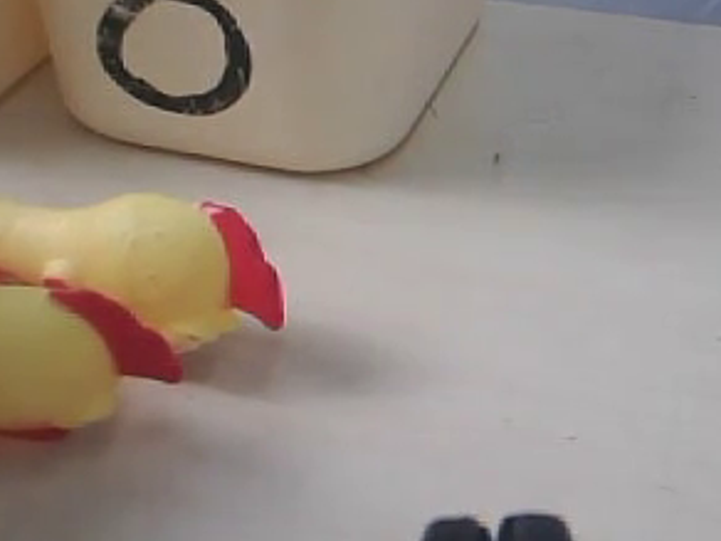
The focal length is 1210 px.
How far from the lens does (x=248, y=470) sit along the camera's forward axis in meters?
0.378

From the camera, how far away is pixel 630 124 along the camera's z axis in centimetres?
56.2

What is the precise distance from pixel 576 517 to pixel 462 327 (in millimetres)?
97

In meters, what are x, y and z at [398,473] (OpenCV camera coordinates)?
(0.012, 0.062, 0.376)

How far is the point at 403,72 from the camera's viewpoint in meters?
0.512

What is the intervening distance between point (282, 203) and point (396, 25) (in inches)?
3.36

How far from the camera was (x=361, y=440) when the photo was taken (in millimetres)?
388

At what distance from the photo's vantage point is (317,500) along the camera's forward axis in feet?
1.206

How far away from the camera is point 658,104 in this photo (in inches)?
22.76

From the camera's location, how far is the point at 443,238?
48.2 cm

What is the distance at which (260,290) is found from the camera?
16.21 inches

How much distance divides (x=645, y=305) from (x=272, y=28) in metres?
0.177

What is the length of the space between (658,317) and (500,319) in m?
0.059

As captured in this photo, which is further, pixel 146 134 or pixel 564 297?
pixel 146 134

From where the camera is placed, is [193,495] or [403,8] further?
[403,8]

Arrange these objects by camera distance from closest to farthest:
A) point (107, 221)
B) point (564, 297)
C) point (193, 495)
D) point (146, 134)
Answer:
point (193, 495) < point (107, 221) < point (564, 297) < point (146, 134)

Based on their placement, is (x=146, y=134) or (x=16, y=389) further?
(x=146, y=134)

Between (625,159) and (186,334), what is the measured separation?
0.759 feet

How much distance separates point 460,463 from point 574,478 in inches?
1.41

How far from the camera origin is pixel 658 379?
411 millimetres

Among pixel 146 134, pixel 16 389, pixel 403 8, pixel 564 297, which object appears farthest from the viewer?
pixel 146 134

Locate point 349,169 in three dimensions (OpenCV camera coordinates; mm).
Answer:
(-5, -43, 525)

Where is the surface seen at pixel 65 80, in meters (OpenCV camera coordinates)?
(-0.123, -0.080, 0.535)
